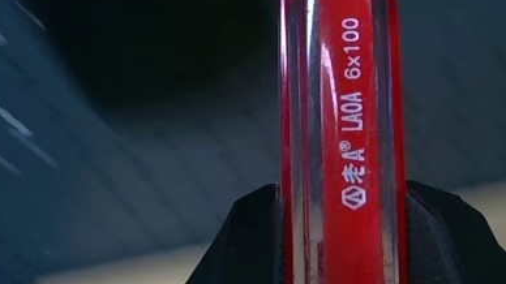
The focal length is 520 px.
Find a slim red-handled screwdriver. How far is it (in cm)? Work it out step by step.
Position in the image: (342, 190)
Edge pixels: (284, 211), (405, 209)
Apparent size = √((405 − 284)² + (211 − 209)²) = 121 px
Real size ≈ 2.1 cm
Depth = focal length × real size / apparent size = 520 × 2.1 / 121 = 9.0 cm
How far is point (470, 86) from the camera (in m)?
0.237
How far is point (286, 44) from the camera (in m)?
0.096
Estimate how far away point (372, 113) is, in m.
0.087
